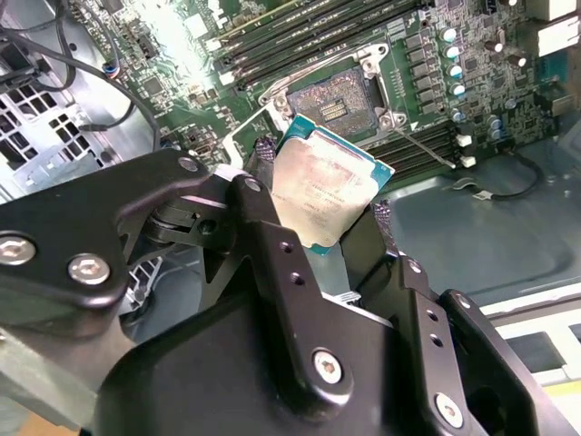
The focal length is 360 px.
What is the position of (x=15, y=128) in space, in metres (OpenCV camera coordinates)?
(-0.191, -0.061, 0.249)

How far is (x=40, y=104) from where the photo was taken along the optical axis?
0.276 metres

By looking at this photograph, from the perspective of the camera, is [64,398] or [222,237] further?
[222,237]

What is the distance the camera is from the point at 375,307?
115 millimetres

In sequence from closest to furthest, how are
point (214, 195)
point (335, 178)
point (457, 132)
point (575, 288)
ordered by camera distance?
point (214, 195), point (335, 178), point (575, 288), point (457, 132)

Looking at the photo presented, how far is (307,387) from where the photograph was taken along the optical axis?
5.7 cm

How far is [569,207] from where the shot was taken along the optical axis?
233 mm

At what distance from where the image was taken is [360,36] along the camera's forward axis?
251 mm

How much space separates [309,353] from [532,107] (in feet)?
1.001

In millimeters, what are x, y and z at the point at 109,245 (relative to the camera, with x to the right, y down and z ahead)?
(-34, 6, 67)

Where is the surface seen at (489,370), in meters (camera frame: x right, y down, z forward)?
(0.052, 0.040, 0.092)

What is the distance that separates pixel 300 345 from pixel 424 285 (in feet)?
0.213

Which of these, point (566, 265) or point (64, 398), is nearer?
point (64, 398)

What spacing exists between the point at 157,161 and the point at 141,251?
2.5cm

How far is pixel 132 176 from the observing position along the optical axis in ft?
0.288

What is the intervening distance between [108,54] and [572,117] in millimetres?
339

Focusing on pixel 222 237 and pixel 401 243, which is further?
pixel 401 243

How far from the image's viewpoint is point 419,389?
2.74 inches

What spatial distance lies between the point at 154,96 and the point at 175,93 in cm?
1.7

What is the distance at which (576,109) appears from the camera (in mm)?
248

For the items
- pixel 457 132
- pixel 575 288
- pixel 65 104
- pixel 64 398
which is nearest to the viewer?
pixel 64 398

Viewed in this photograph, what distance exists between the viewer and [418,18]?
0.245 m
